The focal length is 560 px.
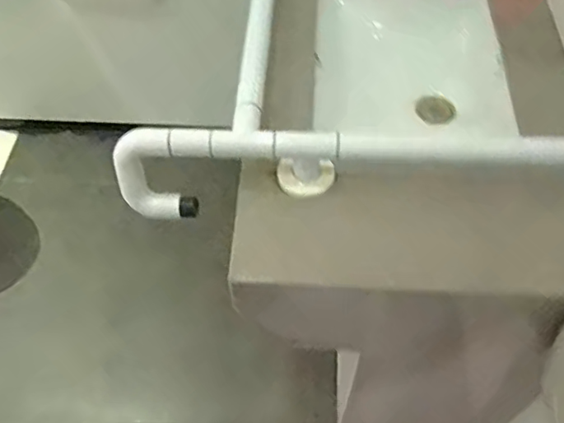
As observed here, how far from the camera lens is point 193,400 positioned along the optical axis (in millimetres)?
1434

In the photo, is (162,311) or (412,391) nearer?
(412,391)

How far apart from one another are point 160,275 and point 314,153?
3.024 feet

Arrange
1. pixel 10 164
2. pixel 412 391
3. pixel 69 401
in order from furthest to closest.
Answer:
pixel 10 164
pixel 69 401
pixel 412 391

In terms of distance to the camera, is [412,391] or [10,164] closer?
[412,391]

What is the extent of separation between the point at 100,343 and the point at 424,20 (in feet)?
3.628

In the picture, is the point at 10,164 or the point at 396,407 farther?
the point at 10,164

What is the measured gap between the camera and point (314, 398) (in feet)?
4.572

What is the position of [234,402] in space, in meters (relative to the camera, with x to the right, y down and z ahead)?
(-0.120, 0.487, 1.425)

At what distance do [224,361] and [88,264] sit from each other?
18.07 inches

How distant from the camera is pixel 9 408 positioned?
4.655 ft

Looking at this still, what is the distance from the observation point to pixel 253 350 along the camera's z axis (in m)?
1.436

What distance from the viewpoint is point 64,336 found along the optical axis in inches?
58.55

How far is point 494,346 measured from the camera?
0.894m

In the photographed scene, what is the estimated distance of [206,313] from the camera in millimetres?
1472

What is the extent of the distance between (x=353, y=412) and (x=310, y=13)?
3.016 feet

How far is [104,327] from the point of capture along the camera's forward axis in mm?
1490

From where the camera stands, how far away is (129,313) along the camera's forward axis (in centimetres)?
149.9

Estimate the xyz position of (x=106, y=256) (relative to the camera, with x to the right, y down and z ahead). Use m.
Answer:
(-0.474, 0.123, 1.542)

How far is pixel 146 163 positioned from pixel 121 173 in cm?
77.2

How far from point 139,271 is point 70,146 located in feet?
2.215

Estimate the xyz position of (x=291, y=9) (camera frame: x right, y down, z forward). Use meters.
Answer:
(0.020, -0.387, 1.088)

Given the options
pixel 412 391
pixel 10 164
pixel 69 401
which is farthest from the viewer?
pixel 10 164
